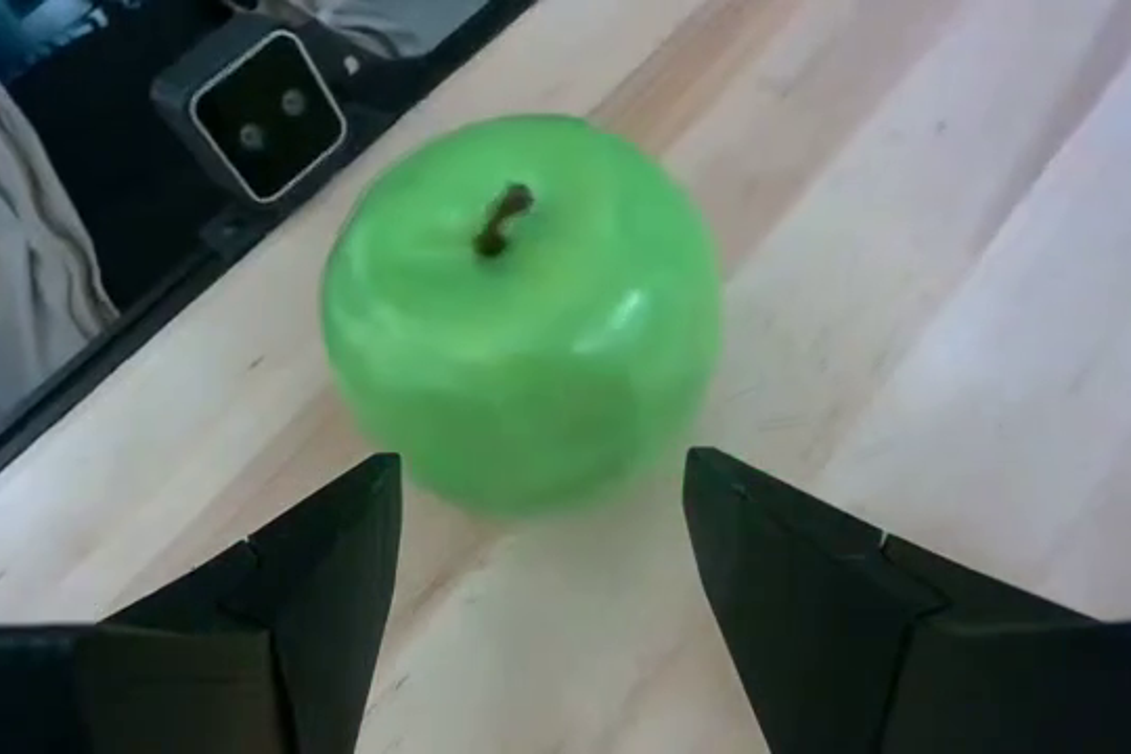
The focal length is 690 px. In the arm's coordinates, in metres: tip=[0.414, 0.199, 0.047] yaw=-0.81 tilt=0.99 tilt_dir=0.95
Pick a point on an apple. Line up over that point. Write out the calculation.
Apple: at (522, 292)
Going straight down, the gripper lands at: (607, 586)
Offset right in the image ≈ -0.002 m
Offset up in the image ≈ 0.034 m
Image right, in the arm's axes = (cos(yaw), sin(yaw)) = (cos(-0.81), sin(-0.81)) = (0.689, -0.724)
Image up, in the arm's axes = (-sin(yaw), cos(yaw)) = (0.724, 0.689)
Move = offset right × image right + offset up × image up = -0.002 × (0.689, -0.724) + 0.034 × (0.724, 0.689) = (0.023, 0.025) m
New position = tip + move = (0.414, 0.199) + (0.023, 0.025) = (0.437, 0.224) m
Length of the move = √(0.023² + 0.025²) = 0.034 m
Lined up to begin with (within 0.02 m)? 0.034 ≥ 0.02, so no
